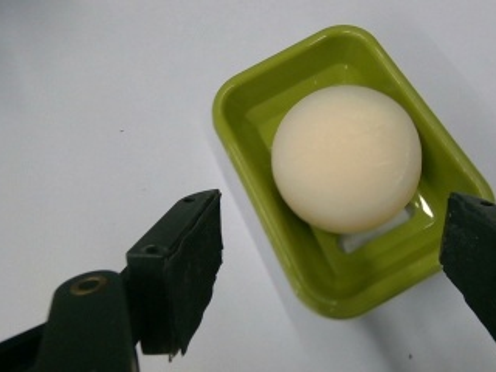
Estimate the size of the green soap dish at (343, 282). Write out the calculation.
True span ≈ 12.8 cm
Opposite edges: (285, 49), (416, 281)
Apparent span = √((416 − 285)² + (281 − 49)²) = 266 px
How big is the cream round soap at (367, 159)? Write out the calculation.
True span ≈ 6.5 cm
Opposite edges: (272, 159), (420, 159)
Apparent span = 420 − 272 = 148 px
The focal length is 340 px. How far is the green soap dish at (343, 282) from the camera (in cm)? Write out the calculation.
Distance from the camera = focal length × true span ÷ apparent span = 340 × 12.8 ÷ 266 = 16.4 cm
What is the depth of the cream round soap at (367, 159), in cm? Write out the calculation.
Distance from the camera = focal length × true span ÷ apparent span = 340 × 6.5 ÷ 148 = 14.9 cm
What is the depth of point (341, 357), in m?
0.161
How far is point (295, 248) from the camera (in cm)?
14.8
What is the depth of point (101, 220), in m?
0.202
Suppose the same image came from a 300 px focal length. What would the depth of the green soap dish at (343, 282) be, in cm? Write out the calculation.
Distance from the camera = focal length × true span ÷ apparent span = 300 × 12.8 ÷ 266 = 14.4 cm
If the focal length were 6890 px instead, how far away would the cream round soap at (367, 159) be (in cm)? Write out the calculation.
Distance from the camera = focal length × true span ÷ apparent span = 6890 × 6.5 ÷ 148 = 302.6 cm
